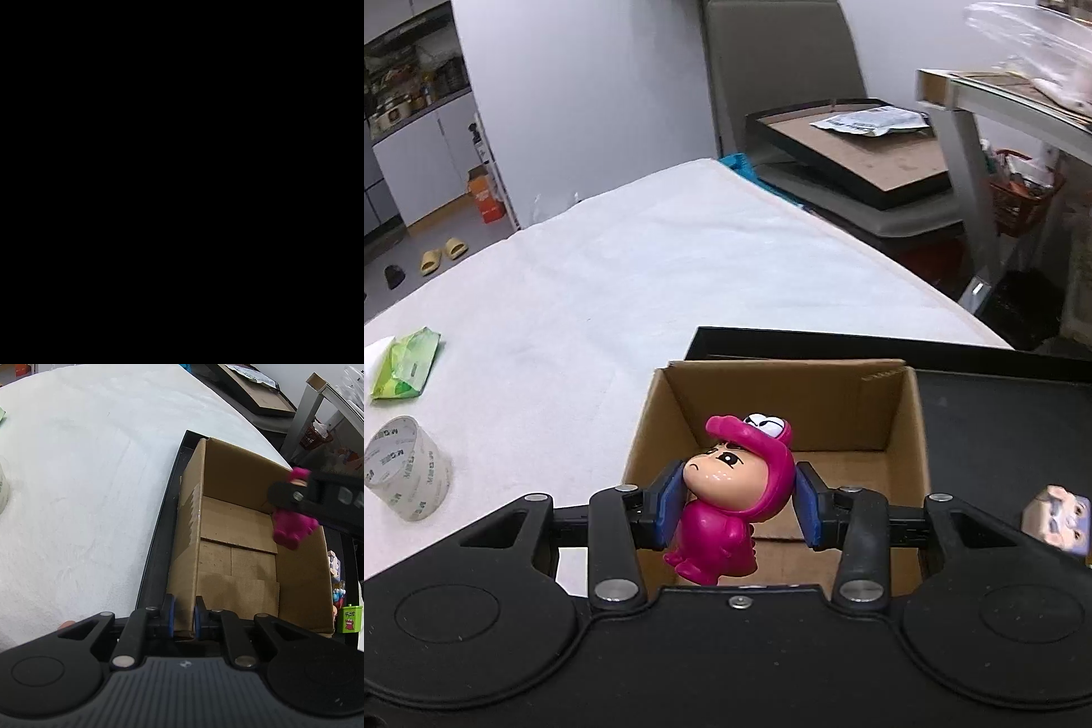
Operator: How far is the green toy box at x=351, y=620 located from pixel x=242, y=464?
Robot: Roughly 32.5 cm
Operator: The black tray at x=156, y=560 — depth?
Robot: Roughly 22.8 cm
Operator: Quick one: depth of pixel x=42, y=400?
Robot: Roughly 28.0 cm
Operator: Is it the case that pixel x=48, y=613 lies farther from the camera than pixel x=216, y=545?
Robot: No
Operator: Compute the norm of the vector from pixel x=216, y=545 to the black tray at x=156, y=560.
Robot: Roughly 7.7 cm
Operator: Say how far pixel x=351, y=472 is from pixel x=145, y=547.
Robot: Roughly 72.1 cm
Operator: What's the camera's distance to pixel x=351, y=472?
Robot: Roughly 50.3 cm
